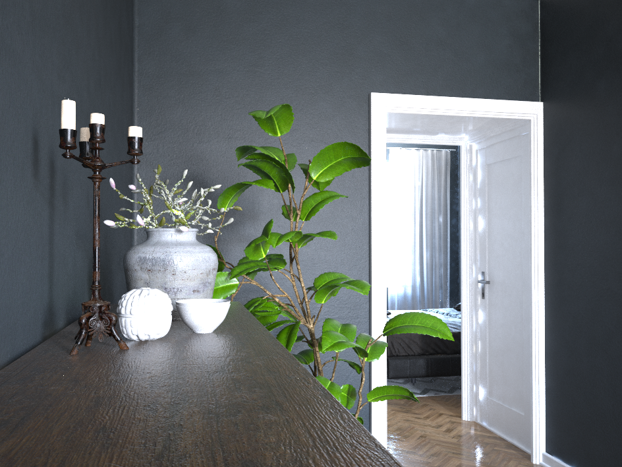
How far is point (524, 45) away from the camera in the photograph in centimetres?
374

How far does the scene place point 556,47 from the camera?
141 inches

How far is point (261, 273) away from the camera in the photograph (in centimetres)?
335

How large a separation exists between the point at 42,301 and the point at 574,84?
3.21 metres

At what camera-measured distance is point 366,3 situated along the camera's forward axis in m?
3.53

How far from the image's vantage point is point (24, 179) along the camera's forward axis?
1.07m

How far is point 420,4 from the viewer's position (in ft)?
11.8

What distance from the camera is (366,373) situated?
3467 mm

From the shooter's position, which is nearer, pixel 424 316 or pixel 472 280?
pixel 424 316

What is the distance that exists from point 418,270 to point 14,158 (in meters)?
7.70

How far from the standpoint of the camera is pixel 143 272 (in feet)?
4.72

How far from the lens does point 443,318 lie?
6155 millimetres

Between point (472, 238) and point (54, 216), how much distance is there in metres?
3.78

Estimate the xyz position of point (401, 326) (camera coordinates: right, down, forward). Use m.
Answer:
(0.34, 0.35, 2.19)

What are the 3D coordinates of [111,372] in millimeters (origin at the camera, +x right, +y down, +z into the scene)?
(-293, 204, 855)

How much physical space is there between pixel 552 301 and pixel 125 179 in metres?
2.60

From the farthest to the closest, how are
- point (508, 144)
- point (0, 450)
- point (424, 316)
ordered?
point (508, 144) → point (424, 316) → point (0, 450)

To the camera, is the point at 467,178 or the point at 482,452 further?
the point at 467,178

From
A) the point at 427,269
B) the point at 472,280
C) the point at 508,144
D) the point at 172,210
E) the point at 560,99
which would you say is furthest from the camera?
the point at 427,269

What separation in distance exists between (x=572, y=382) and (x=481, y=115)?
5.54 ft

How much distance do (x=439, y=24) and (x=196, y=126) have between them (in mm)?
1627

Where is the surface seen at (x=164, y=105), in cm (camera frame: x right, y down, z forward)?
(-82, -71, 326)

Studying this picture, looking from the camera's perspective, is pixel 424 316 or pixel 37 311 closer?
pixel 37 311
